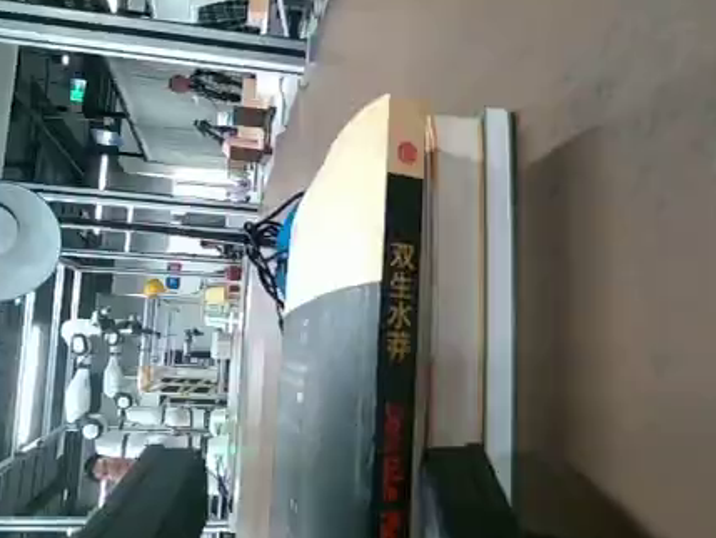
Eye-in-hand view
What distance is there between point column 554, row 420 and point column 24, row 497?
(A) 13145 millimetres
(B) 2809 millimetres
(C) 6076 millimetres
C
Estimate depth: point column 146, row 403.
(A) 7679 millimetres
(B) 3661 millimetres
B
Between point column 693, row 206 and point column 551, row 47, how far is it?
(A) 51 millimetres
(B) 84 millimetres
B
